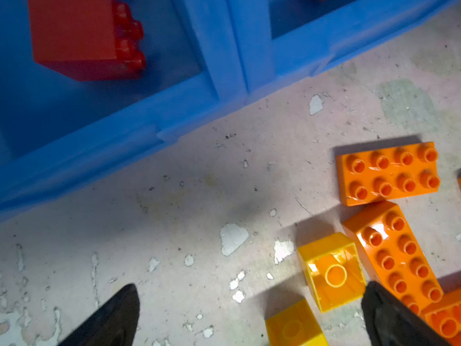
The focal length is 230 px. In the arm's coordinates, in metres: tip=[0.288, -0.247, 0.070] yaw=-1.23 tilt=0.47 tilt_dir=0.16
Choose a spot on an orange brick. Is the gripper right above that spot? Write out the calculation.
Orange brick: pixel (395, 264)
Going straight down, the gripper lands at: (243, 236)
Gap right in the picture ~ 0.092 m
Gap up in the picture ~ -0.011 m
Picture right, in the arm's axes = (cos(yaw), sin(yaw)) = (cos(-1.23), sin(-1.23)) = (0.334, -0.942)
Picture up, in the arm's axes = (-sin(yaw), cos(yaw)) = (0.942, 0.334)
Move = gap right * picture right + gap up * picture up = 0.092 * (0.334, -0.942) + (-0.011) * (0.942, 0.334) = (0.020, -0.090) m
New position = tip + move = (0.288, -0.247) + (0.020, -0.090) = (0.308, -0.337) m
Distance to move = sqrt(0.020**2 + (-0.090)**2) = 0.092 m
Lined up (within 0.02 m)? 0.092 >= 0.02, so no
